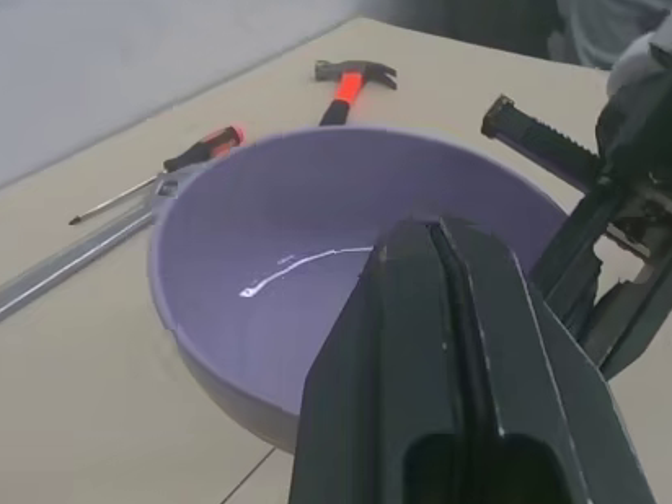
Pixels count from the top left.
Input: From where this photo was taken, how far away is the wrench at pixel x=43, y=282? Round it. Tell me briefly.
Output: Close to 47 centimetres.
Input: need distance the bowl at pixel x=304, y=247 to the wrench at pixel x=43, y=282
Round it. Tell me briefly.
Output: Somewhere around 31 centimetres.
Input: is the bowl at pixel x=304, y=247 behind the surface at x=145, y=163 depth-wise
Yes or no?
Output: no
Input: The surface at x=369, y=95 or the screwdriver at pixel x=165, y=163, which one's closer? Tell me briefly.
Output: The closer one is the screwdriver at pixel x=165, y=163.
